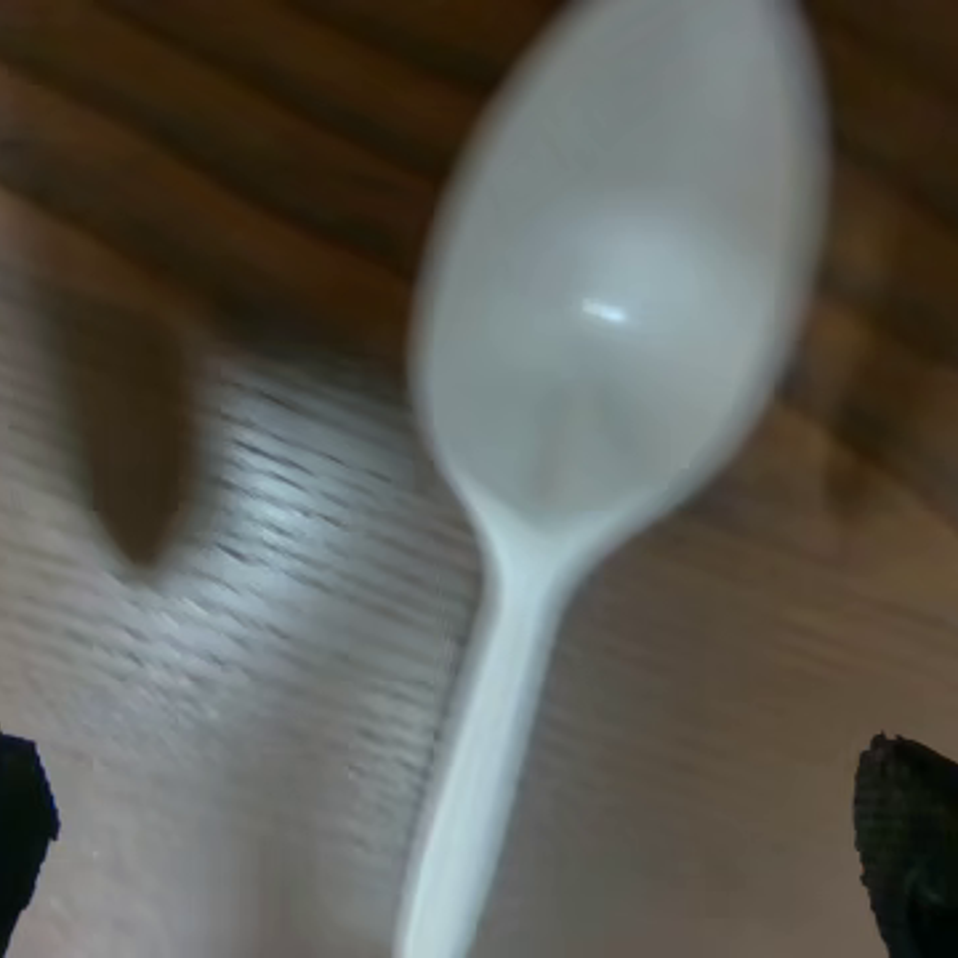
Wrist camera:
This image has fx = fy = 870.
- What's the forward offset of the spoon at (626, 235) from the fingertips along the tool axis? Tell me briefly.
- About 1.2 in, forward only.
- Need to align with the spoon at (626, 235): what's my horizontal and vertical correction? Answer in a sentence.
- The move is 0.9 in to the right and 2.1 in up.
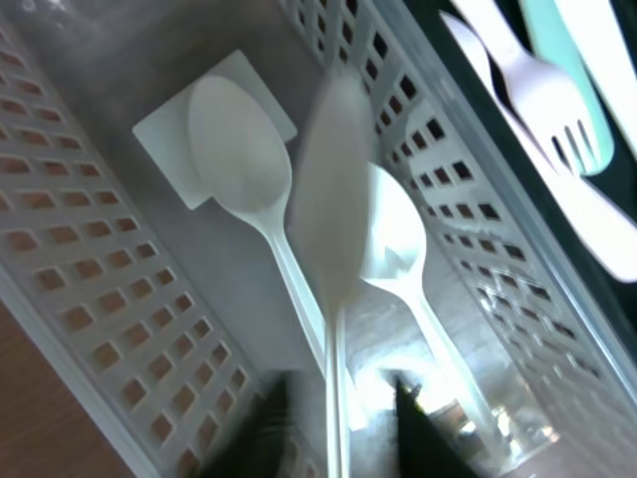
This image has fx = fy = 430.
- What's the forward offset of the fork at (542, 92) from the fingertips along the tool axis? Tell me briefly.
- About 4.6 in, forward only.
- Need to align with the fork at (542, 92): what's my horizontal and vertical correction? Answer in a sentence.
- The move is 3.4 in to the right and 1.9 in up.
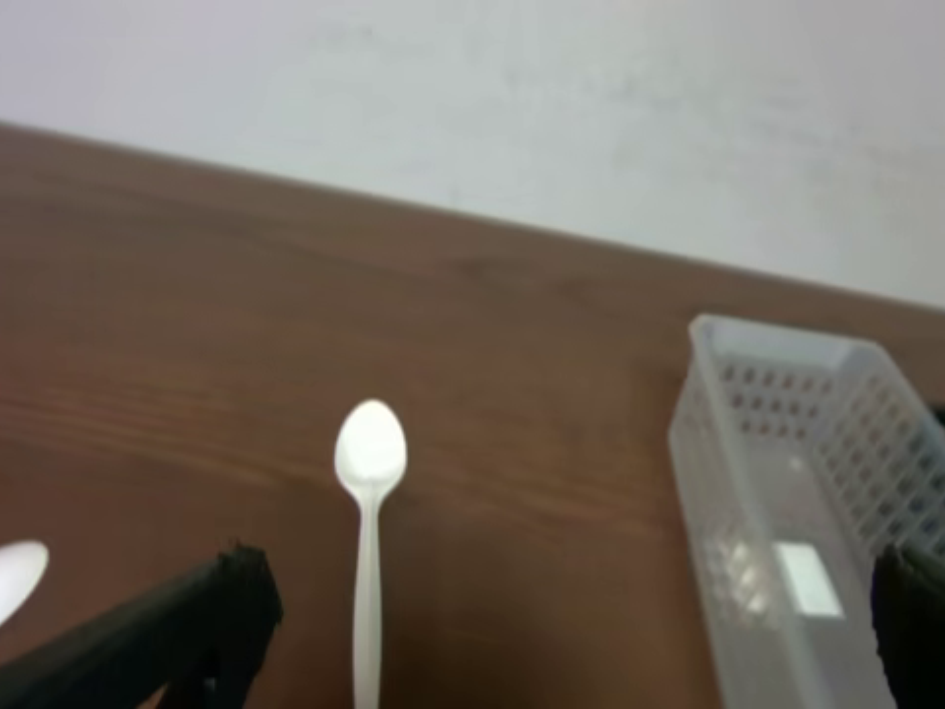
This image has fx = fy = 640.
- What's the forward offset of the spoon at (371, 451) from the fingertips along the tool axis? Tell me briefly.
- About 8.7 in, forward only.
